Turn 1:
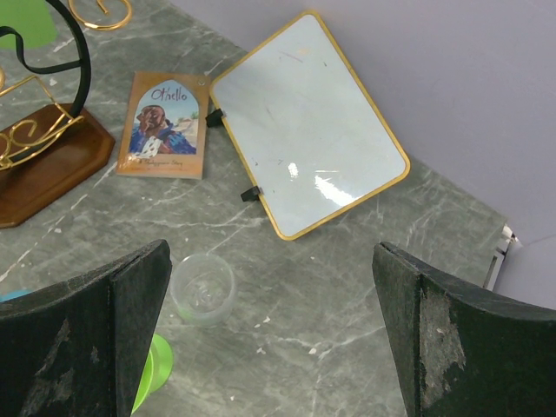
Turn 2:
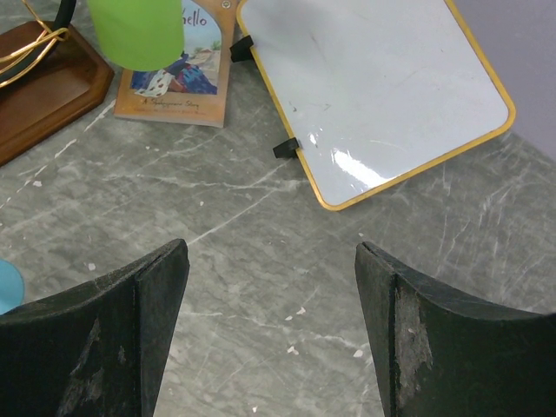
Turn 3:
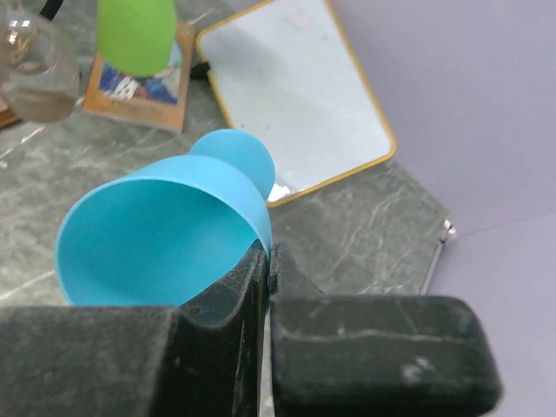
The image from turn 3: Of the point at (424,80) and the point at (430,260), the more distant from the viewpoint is the point at (430,260).
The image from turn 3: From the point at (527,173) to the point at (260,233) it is 22.4 inches.
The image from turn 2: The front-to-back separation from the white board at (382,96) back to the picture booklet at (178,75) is 2.3 inches.
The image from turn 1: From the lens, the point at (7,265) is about 17.7 inches away.
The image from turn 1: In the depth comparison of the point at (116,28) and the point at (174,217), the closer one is the point at (174,217).
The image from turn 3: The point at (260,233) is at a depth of 5.3 inches.
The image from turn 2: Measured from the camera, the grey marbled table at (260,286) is 14.8 inches away.
